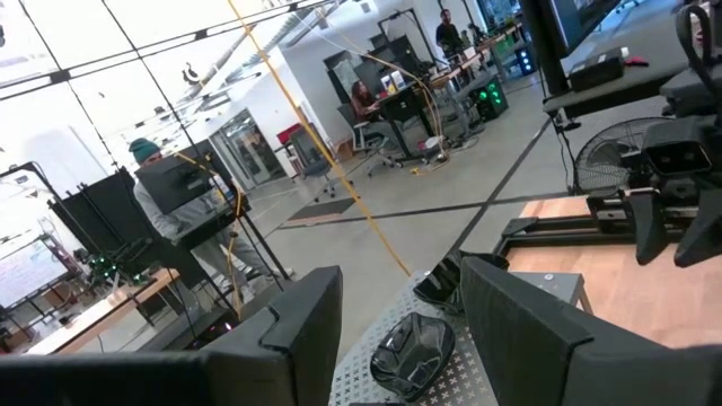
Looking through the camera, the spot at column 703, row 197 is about 0.32m away.
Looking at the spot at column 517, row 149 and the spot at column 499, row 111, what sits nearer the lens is the spot at column 517, row 149.
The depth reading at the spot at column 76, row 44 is 3.90m.
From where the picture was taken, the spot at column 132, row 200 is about 2.52m away.
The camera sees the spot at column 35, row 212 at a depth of 3.02m.
